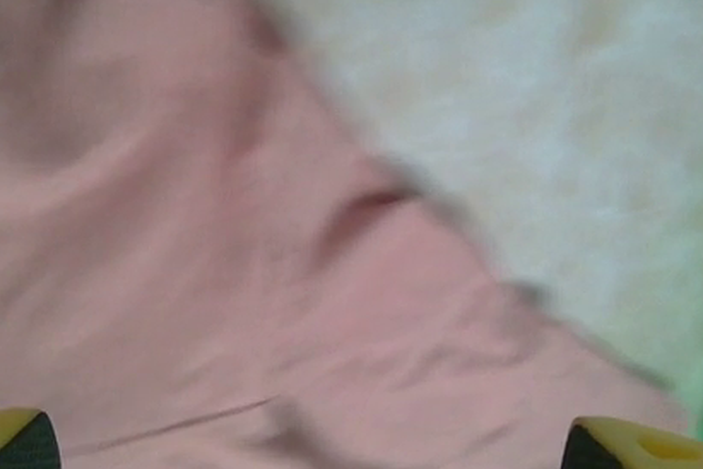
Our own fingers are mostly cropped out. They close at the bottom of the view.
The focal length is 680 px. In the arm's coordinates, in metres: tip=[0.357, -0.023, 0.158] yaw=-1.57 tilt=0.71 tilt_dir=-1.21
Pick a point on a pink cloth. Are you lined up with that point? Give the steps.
Pink cloth: at (65, 187)
Spot straight below the gripper: (14, 234)
Offset right in the image ≈ 0.016 m
Offset up in the image ≈ 0.012 m
Image right, in the arm's axes = (cos(yaw), sin(yaw)) = (cos(-1.57), sin(-1.57)) = (0.001, -1.000)
Image up, in the arm's axes = (-sin(yaw), cos(yaw)) = (1.000, 0.001)
Move = offset right * image right + offset up * image up = 0.016 * (0.001, -1.000) + 0.012 * (1.000, 0.001) = (0.012, -0.016) m
Goal = tip + move = (0.357, -0.023) + (0.012, -0.016) = (0.369, -0.039) m
Length of the move = sqrt(0.012^2 + (-0.016)^2) = 0.02000 m
Lined up (within 0.02 m)? 0.02000 >= 0.02, so no
